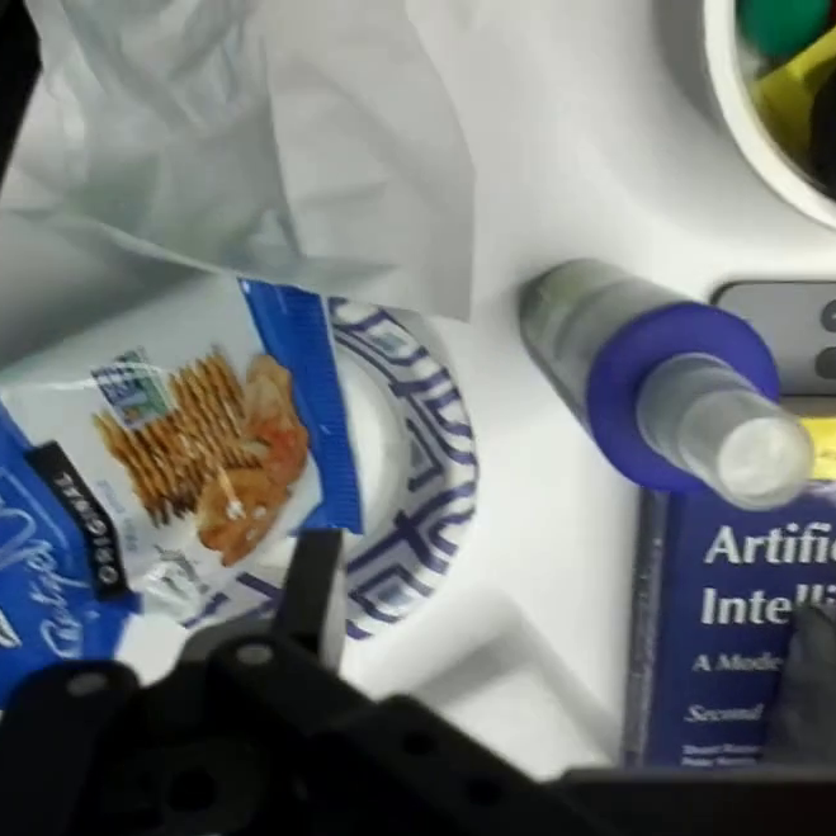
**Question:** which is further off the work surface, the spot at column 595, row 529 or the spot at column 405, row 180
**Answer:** The spot at column 405, row 180.

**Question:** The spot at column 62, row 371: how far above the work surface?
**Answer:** 8.0 centimeters.

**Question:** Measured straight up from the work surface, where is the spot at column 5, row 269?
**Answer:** 0.0 centimeters.

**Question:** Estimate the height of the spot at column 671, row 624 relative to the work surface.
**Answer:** 4.0 centimeters.

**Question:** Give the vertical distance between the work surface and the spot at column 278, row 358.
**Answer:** 4.8 centimeters.

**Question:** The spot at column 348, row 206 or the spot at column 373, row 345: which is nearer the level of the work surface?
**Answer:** The spot at column 373, row 345.

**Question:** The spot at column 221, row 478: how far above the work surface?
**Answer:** 5.7 centimeters.

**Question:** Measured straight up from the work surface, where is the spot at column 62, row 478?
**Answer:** 7.7 centimeters.

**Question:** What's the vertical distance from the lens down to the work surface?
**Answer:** 36.6 centimeters.

